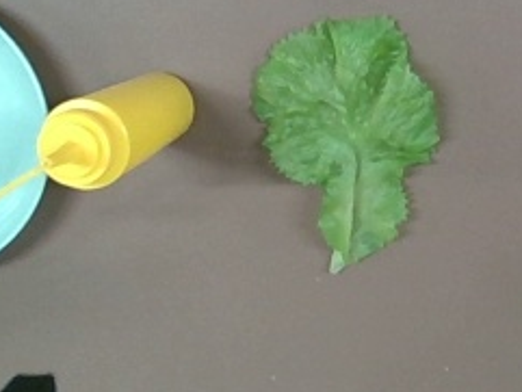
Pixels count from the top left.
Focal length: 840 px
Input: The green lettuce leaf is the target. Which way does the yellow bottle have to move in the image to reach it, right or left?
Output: Right
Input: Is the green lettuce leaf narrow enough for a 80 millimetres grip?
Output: No
